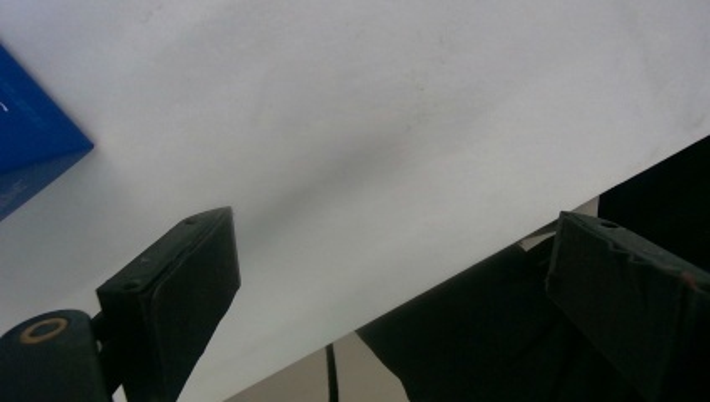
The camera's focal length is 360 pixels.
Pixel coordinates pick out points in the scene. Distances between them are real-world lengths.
Straight-line distance, point (196, 86) to point (531, 77): 141 mm.
The direct distance between point (228, 376) and point (121, 128) works out to 136 mm.
Looking through the camera, point (228, 376) is about 196 mm away.
Measured in 3D, the distance from point (508, 300) to point (596, 96) is 201 mm.
